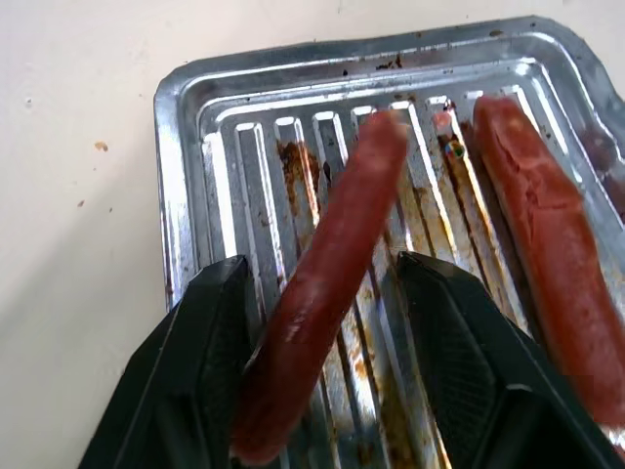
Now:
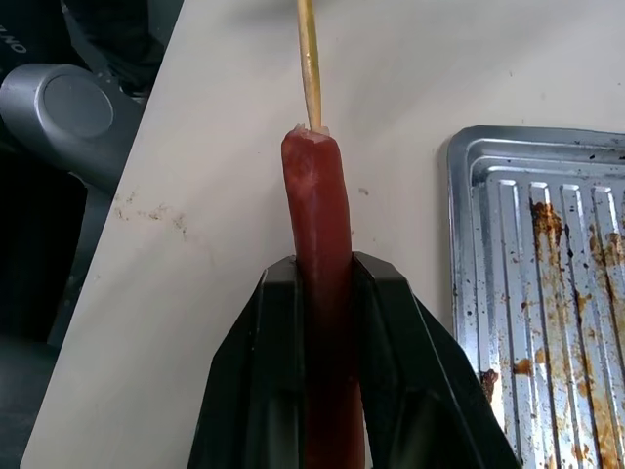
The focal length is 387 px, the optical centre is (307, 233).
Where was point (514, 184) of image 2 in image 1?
[256, 127]
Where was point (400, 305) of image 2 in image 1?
on the gripper
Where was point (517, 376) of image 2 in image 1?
hidden
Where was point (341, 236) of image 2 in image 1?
moved
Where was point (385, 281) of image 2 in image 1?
on the gripper
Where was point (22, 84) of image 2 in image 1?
out of view
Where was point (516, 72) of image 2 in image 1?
out of view
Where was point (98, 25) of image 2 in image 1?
out of view
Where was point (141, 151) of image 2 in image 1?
out of view
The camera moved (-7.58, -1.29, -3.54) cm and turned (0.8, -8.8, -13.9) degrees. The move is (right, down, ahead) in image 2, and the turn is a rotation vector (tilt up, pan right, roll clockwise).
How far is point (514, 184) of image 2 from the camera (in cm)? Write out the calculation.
Match in image 1: (256, 127)
Lens distortion: small
Corrected for the turn = (256, 127) rotated by (-0.8, 8.8, 13.9) degrees = (341, 131)
Disparity in x = 341 - 514 = -173 px
Pixels from centre = 341 - 307 = 34 px
Depth = (focal length * move right - pixels from centre * move ahead) / disparity = (387 * (-7.58) - 34 * (-3.54)) / (-173) = (-2933.46 - (-120.36)) / (-173) = -2813.1 / (-173) = 16.3 cm
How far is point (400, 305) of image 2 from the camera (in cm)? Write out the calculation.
Match in image 1: it moves with the camera, so can't triangulate
Depth by eye ~ 7.0 cm
